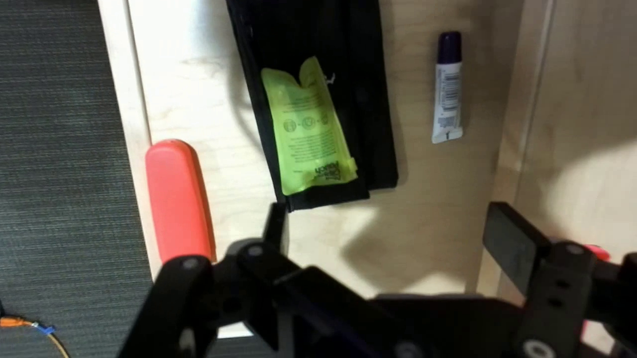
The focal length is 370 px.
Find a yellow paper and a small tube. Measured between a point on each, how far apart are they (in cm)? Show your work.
Yellow paper: pixel (311, 136), depth ≈ 26.6 cm
Small tube: pixel (448, 94), depth ≈ 27.5 cm
Gap in the image plane ≈ 10.8 cm
Depth gap = 27.5 - 26.6 = 0.9 cm
Distance = sqrt(gap in the image plane^2 + depth gap^2) = sqrt(10.8^2 + 0.9^2) = 10.8 cm
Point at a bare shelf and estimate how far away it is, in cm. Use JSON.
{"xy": [423, 199], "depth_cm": 32.5}
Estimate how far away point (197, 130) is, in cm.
29.1
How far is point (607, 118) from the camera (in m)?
0.229
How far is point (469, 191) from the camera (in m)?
0.325
